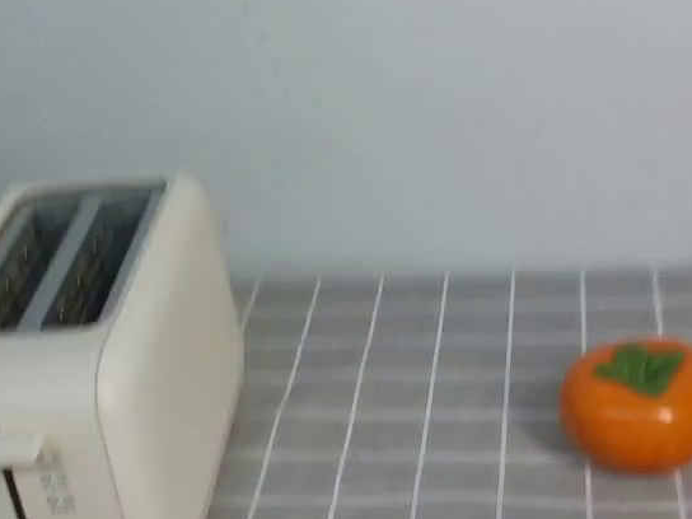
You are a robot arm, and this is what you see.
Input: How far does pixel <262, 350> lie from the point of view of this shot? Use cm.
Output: Roughly 81.8 cm.
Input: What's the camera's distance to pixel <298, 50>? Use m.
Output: Maybe 0.787 m.
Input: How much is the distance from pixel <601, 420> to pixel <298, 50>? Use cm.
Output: Roughly 32.5 cm.
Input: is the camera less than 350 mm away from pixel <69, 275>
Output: No.
